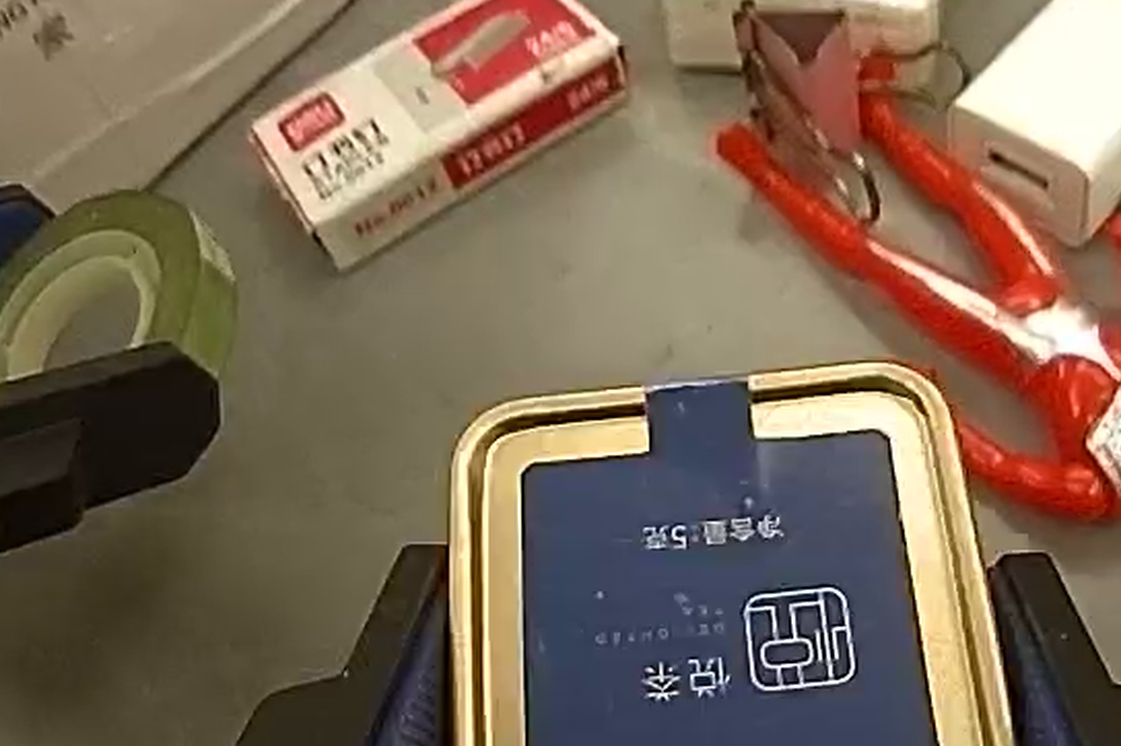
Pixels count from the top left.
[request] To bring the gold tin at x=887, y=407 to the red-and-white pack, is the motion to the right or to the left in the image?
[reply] Left.
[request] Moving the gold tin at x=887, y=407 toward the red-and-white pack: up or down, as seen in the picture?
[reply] Up.
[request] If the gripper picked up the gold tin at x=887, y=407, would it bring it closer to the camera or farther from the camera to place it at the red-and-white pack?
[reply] Farther.
